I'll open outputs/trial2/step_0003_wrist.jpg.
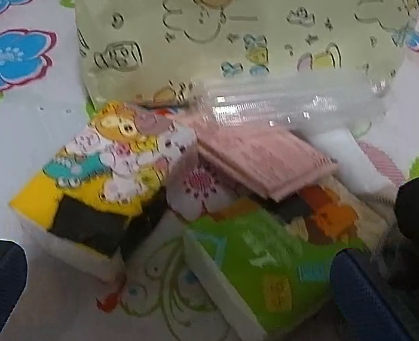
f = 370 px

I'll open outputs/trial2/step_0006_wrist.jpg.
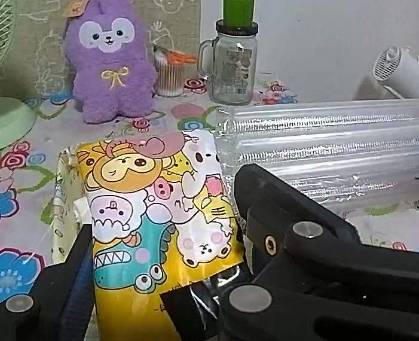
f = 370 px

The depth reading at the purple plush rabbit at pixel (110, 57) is 0.539 m.
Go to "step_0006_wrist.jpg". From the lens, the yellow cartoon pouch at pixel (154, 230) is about 0.105 m away.
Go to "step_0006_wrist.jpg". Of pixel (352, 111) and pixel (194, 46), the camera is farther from pixel (194, 46).
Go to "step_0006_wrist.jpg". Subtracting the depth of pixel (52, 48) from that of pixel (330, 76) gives 0.251 m.
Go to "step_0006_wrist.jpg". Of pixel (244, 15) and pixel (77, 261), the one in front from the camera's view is pixel (77, 261).
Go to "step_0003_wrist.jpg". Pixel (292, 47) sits 0.185 m from the camera.
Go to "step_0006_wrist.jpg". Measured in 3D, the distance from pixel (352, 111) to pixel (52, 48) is 0.612 m.
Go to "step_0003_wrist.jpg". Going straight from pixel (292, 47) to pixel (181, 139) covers 0.081 m.
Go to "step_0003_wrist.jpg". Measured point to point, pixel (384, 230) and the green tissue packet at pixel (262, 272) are 0.056 m apart.
